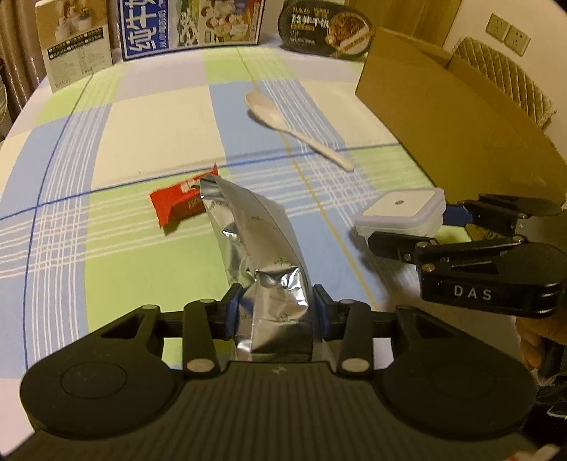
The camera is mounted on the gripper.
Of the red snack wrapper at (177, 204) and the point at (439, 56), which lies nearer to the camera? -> The red snack wrapper at (177, 204).
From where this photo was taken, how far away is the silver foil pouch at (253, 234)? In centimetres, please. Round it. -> 13 centimeters.
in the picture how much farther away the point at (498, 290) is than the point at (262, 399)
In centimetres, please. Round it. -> 3 centimeters.
